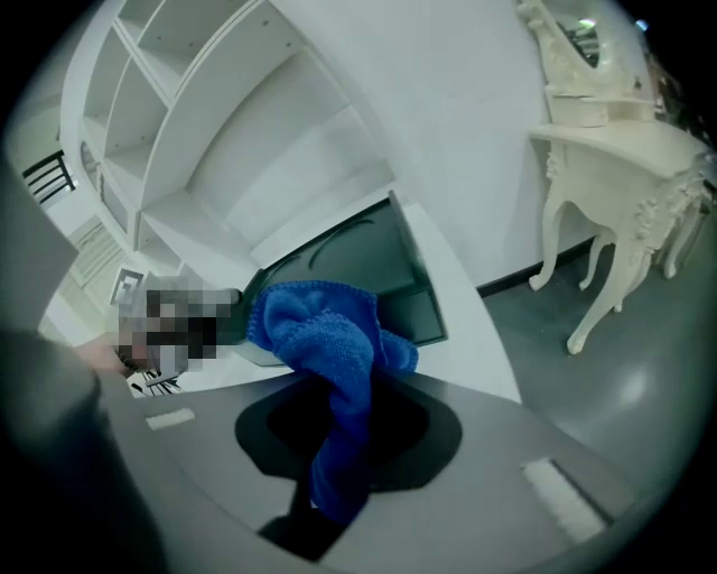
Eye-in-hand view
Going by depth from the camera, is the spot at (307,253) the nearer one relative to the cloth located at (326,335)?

no

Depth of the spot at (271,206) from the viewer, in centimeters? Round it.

58 cm

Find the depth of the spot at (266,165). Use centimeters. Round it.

47 cm

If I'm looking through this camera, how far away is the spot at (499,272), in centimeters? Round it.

72 cm

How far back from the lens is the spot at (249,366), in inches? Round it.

9 in

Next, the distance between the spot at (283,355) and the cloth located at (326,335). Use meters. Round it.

0.03 m

